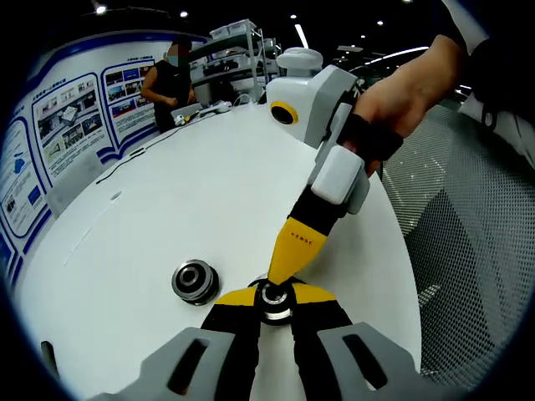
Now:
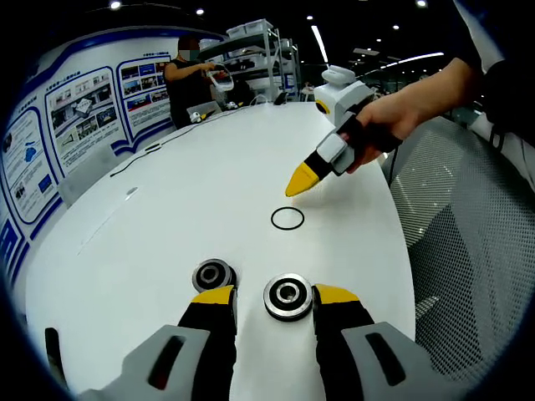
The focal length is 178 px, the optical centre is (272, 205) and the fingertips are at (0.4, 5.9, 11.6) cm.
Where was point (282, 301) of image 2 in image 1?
[269, 302]
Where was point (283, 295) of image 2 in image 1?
[270, 296]
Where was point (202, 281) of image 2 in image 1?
[182, 284]
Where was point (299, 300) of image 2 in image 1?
[286, 301]
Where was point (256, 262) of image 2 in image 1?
[239, 262]
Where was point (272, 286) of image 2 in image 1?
[258, 287]
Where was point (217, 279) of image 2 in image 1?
[197, 281]
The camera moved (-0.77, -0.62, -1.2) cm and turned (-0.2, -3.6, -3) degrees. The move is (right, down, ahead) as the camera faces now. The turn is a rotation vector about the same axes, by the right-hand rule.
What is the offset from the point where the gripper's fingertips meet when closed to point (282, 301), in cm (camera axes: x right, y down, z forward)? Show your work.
Match in image 1: (269, 302)
Lens distortion: too large to triangulate
Depth ≈ 12.9 cm
Right of the camera ≈ 0.8 cm
Down from the camera ≈ 7.7 cm
From the fingertips = (right, down, depth) - fingertips = (0.8, 7.7, 12.9) - (0.4, 5.9, 11.6) = (0.4, 1.8, 1.3) cm
Would the fingertips close on that exact spot? no
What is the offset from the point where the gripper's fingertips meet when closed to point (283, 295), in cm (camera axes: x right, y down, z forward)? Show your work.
Match in image 1: (270, 296)
Lens distortion: small
Without the rotation = (270, 296) rotated by (0.2, 3.6, 3) degrees = (276, 295)
Disparity in x = 276 - 283 = -7 px, too small to triangulate
Depth ≈ 13.5 cm
Right of the camera ≈ 0.9 cm
Down from the camera ≈ 7.5 cm
From the fingertips = (right, down, depth) - fingertips = (0.9, 7.5, 13.5) - (0.4, 5.9, 11.6) = (0.5, 1.6, 1.9) cm
Would the fingertips close on that exact spot? no
